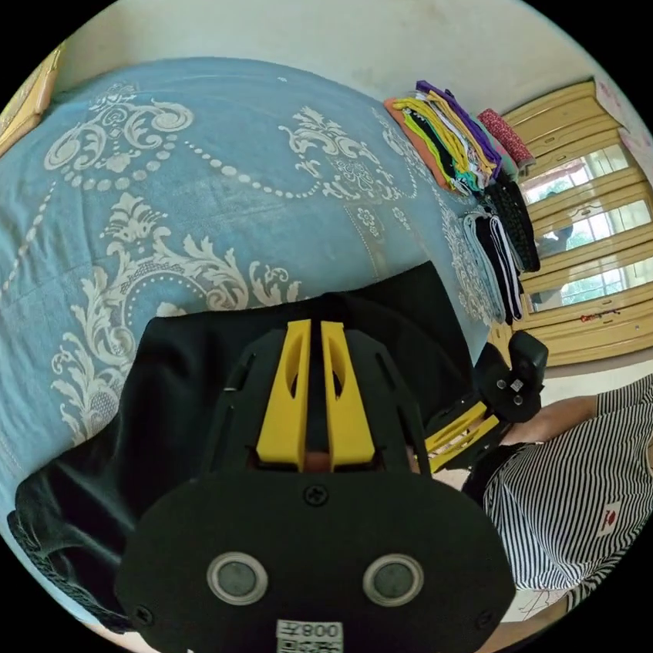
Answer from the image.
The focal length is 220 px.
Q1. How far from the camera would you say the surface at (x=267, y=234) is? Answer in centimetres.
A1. About 34.6 centimetres from the camera.

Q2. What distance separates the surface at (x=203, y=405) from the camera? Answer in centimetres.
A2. Maybe 21.8 centimetres.

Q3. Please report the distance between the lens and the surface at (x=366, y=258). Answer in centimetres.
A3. 46.3 centimetres, roughly.

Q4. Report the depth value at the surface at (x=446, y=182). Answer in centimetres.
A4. Its depth is about 84.5 centimetres.

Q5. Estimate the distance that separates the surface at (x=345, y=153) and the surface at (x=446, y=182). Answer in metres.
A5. I get 0.668 metres.

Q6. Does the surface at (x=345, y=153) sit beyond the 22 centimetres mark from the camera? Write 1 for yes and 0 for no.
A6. 1

